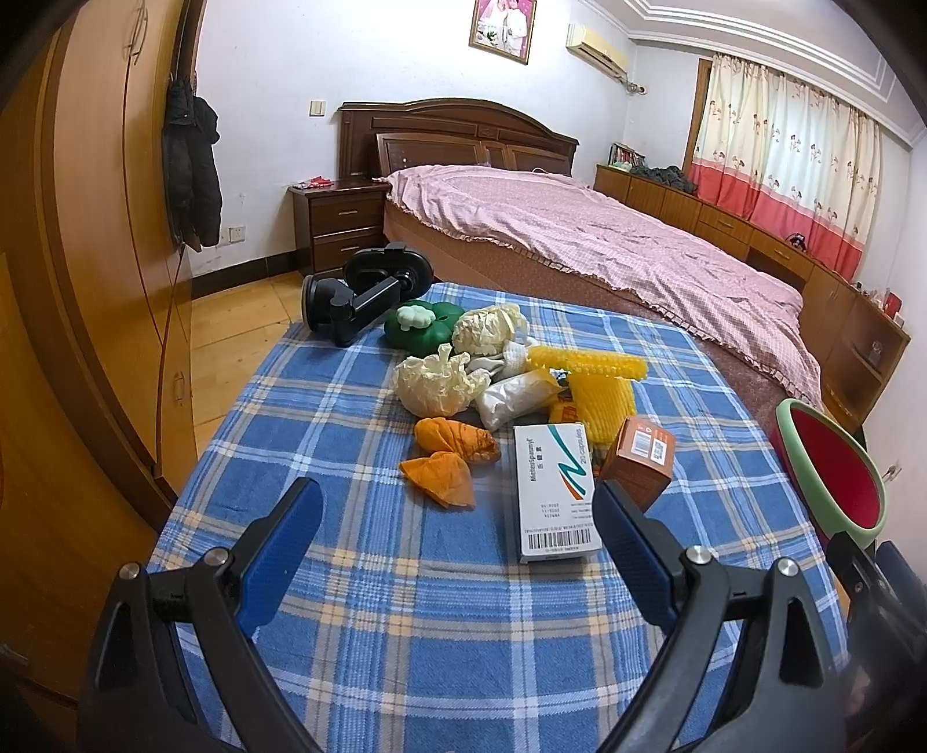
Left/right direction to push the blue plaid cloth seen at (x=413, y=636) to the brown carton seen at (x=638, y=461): right.
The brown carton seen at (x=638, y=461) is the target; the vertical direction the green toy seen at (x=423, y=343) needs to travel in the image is down.
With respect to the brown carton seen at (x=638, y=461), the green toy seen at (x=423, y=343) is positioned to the left in the frame.
